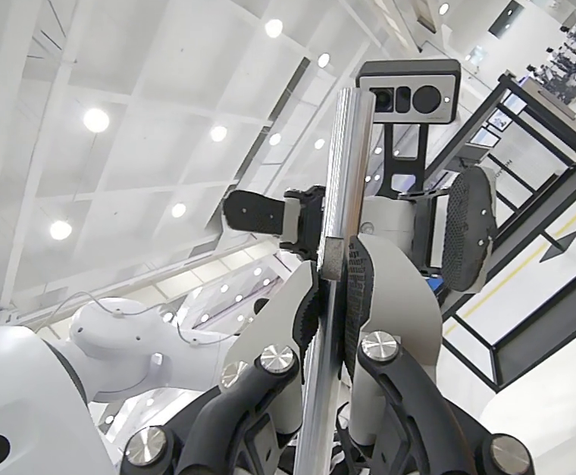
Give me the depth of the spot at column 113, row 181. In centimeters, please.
430.8 centimeters, roughly.

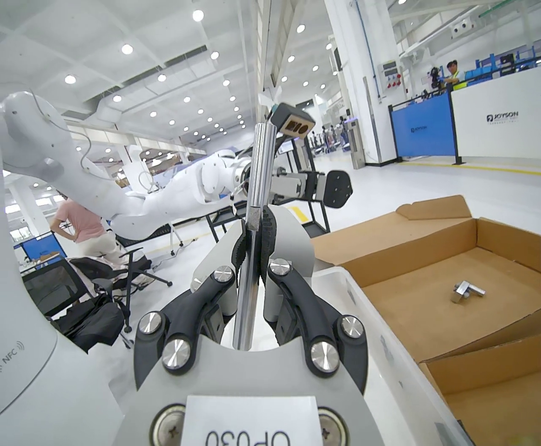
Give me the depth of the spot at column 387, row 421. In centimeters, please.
20.9 centimeters, roughly.

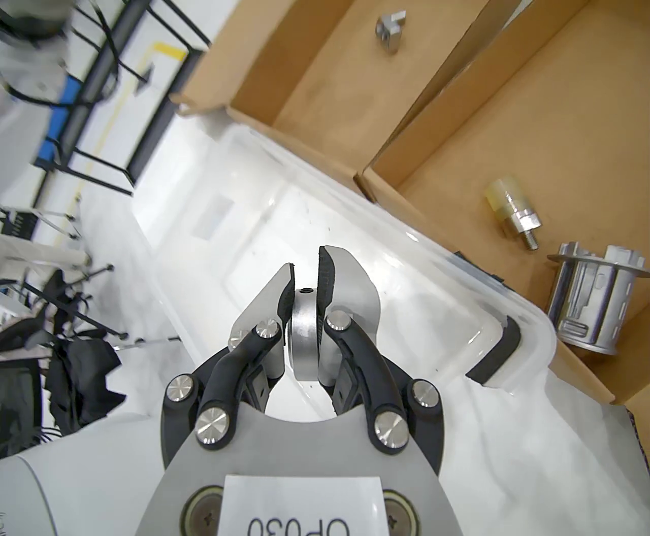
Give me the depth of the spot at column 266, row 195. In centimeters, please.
33.4 centimeters, roughly.

